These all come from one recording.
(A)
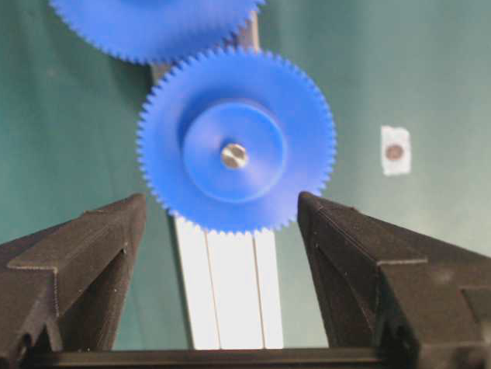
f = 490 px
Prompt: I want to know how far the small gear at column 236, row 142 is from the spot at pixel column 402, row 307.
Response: Around 137 mm

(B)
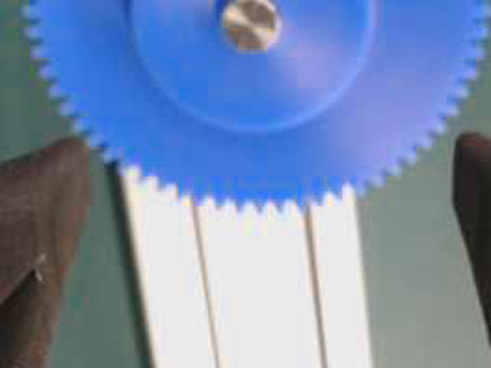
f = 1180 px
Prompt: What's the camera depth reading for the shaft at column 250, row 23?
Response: Around 210 mm

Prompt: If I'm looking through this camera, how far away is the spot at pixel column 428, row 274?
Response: Around 369 mm

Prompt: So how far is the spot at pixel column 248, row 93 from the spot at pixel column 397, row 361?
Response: Around 186 mm

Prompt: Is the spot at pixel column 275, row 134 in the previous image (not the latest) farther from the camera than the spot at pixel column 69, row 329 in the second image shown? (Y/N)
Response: N

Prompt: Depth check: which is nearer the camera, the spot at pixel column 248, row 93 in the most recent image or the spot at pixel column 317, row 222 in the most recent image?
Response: The spot at pixel column 248, row 93 in the most recent image

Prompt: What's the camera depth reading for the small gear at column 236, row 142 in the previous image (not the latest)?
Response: Around 216 mm

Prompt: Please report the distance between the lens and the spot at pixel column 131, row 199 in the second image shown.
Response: Around 348 mm

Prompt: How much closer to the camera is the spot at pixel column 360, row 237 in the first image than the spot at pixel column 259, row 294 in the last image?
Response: 241 mm

